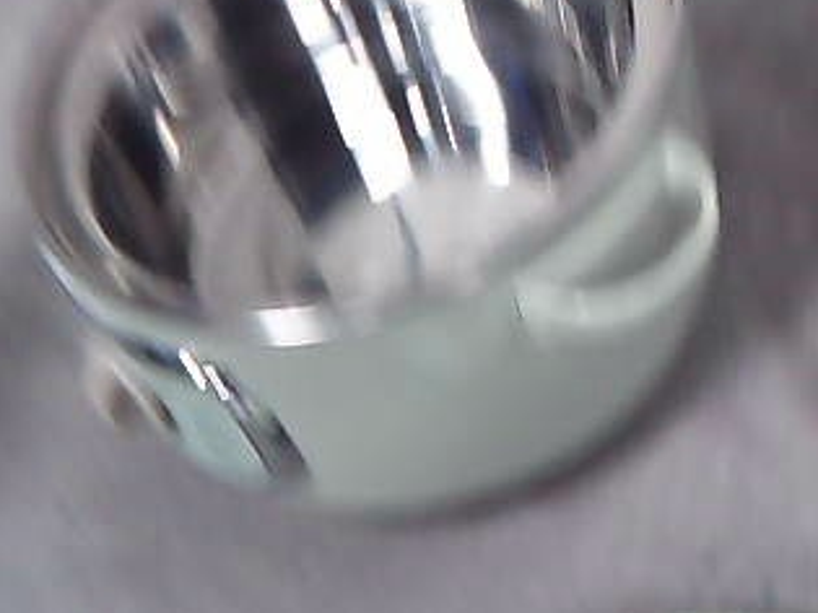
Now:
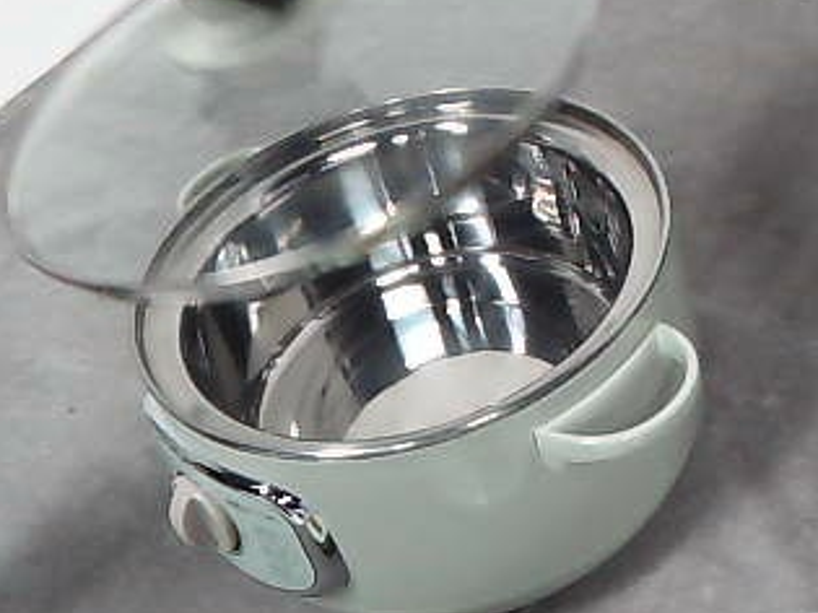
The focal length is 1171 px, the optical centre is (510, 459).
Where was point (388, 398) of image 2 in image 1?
[345, 241]
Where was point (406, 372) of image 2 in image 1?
[367, 207]
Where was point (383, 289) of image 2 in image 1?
[332, 101]
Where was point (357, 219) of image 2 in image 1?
[293, 13]
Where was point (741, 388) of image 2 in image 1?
[761, 206]
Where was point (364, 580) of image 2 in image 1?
[326, 474]
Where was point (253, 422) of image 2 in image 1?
[181, 276]
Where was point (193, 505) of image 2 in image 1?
[118, 390]
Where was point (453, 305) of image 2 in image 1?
[420, 118]
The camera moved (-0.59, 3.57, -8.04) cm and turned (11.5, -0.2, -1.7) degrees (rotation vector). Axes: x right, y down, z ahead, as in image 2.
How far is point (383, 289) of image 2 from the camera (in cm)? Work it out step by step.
Match in image 1: (332, 101)
Lens distortion: small
Without the rotation = (332, 101) rotated by (-11.5, 0.2, 1.7) degrees = (350, 342)
Parallax in y = 342 - 289 = 53 px
Pixels from centre = 342 - 459 = -117 px
Depth = (focal length · move down - pixels from centre · move ahead) / parallax = (1171 · 3.57 - (-117) · (-8.04)) / 53 = (4180.47 - 940.68) / 53 = 3239.79 / 53 = 61.1 cm
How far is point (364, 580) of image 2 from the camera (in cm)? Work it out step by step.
Match in image 1: (326, 474)
Lens distortion: small
Without the rotation = (326, 474) rotated by (-11.5, 0.2, 1.7) degrees = (322, 707)
Parallax in y = 707 - 580 = 127 px
Pixels from centre = 707 - 459 = 248 px
Depth = (focal length · move down - pixels from centre · move ahead) / parallax = (1171 · 3.57 - 248 · (-8.04)) / 127 = (4180.47 - (-1993.92)) / 127 = 6174.39 / 127 = 48.6 cm
